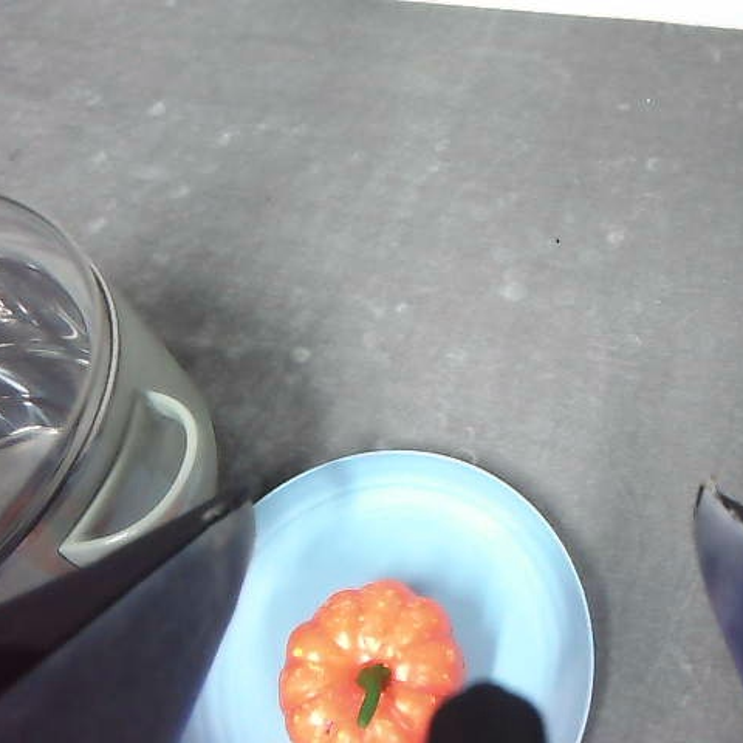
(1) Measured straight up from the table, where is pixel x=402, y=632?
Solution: 58 mm
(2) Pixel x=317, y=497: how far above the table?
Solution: 17 mm
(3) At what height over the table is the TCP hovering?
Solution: 237 mm
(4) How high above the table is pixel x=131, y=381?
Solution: 125 mm
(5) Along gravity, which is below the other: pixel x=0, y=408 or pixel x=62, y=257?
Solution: Pixel x=0, y=408
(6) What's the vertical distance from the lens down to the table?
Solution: 363 mm
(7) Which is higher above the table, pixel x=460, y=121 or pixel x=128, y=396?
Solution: Pixel x=128, y=396
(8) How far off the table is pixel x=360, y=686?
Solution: 58 mm
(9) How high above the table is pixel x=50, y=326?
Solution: 75 mm
